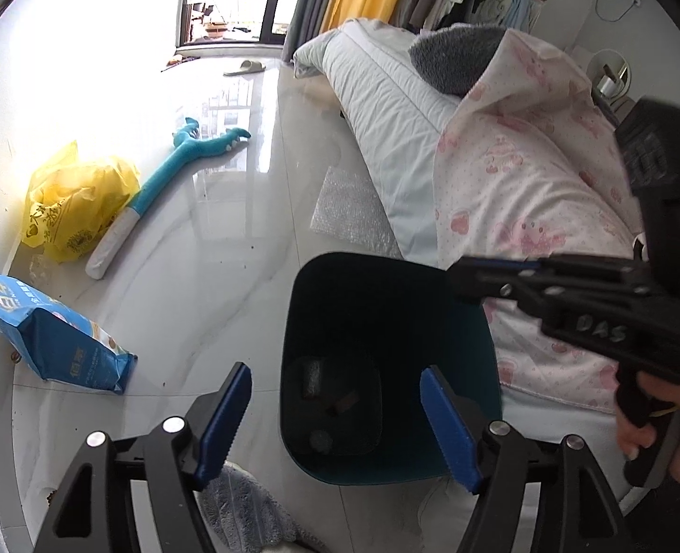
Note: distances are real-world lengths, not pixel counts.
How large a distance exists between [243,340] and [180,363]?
0.416ft

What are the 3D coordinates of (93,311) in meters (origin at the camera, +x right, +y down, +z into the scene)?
(-0.508, 0.063, 0.434)

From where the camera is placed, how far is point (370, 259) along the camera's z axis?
30.5cm

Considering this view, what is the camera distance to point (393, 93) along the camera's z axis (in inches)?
19.08

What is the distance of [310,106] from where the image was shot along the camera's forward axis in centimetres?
109.8

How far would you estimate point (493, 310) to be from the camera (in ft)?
0.954

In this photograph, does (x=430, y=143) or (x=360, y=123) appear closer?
(x=430, y=143)

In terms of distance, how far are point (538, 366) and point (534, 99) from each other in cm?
34.3

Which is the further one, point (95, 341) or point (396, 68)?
point (396, 68)

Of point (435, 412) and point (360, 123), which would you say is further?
point (360, 123)

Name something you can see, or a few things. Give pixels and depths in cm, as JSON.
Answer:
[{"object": "dark smooth bin", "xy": [387, 372], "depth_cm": 49.9}, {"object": "tiled floor", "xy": [224, 272], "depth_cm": 57.0}]

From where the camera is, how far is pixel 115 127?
0.768m

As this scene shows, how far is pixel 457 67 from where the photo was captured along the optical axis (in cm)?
29.5

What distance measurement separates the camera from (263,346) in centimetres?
50.7

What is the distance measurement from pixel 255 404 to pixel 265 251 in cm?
32.8

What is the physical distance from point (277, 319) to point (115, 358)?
0.320 metres

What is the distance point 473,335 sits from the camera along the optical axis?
1.026 ft

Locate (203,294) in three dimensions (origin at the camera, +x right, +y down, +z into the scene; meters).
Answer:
(-0.271, 0.033, 0.531)
